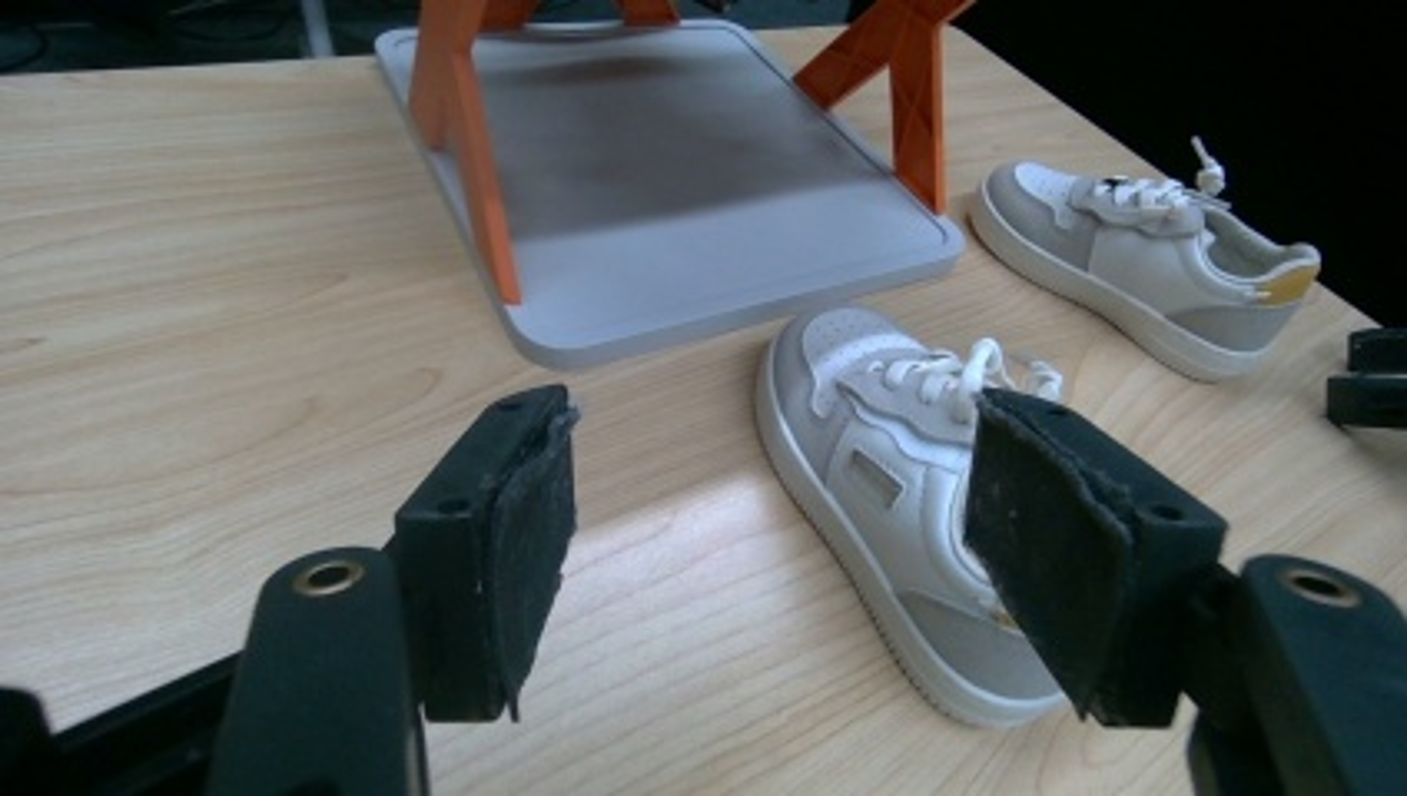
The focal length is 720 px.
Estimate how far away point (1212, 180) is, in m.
0.346
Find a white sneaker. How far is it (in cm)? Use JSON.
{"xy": [867, 406], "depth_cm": 23.3}
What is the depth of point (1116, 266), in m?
0.356
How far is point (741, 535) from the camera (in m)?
0.253
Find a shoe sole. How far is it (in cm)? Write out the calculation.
Position in the image: (1209, 363)
Opposite edges: (973, 211), (1239, 374)
Span in pixels = √((1239 - 973)² + (374 - 211)²) = 312 px
Physical span ≈ 15.4 cm
Depth = focal length × physical span / span in pixels = 720 × 15.4 / 312 = 35.5 cm
